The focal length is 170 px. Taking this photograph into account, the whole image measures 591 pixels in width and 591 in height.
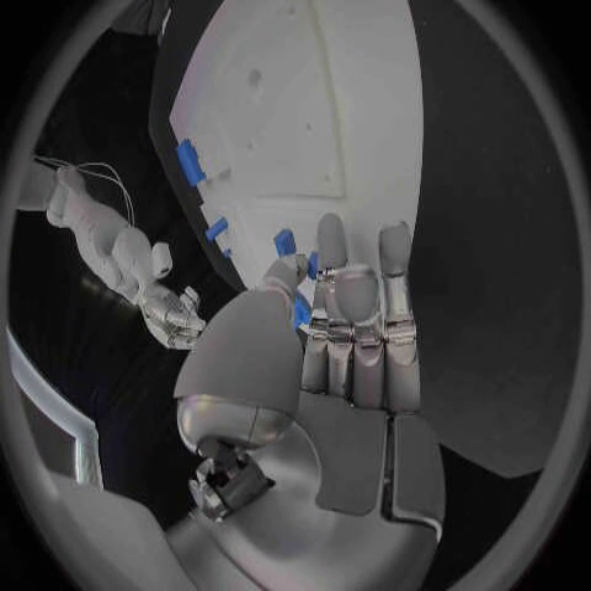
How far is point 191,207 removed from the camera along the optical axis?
421mm

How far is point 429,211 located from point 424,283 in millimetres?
48

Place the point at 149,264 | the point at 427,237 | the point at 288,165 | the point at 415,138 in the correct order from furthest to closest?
1. the point at 149,264
2. the point at 288,165
3. the point at 427,237
4. the point at 415,138

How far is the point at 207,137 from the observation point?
0.15 metres

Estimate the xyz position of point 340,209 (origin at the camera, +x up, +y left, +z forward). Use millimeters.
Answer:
(54, -33, 121)

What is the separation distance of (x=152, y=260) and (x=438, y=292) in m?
0.43

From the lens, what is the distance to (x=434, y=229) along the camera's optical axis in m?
0.08

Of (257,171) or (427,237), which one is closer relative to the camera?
(427,237)

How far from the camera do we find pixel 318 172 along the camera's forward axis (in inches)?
4.17

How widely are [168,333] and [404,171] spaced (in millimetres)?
378

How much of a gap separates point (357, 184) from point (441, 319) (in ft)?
0.37

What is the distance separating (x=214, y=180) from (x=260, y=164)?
0.13 meters

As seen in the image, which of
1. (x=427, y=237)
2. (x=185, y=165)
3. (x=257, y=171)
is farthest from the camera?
(x=185, y=165)

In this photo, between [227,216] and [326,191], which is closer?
[326,191]

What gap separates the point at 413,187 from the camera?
0.08 m

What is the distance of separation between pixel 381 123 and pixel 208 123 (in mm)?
188

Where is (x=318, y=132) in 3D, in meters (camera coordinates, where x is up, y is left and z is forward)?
(0.084, -0.013, 0.087)

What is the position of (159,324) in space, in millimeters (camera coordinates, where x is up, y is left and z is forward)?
(-42, 261, 253)

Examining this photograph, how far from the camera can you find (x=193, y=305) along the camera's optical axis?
0.28 m

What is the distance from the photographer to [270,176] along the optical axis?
0.14 m

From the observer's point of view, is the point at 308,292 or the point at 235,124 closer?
the point at 235,124

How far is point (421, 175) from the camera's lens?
73 mm

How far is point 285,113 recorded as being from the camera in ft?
0.30
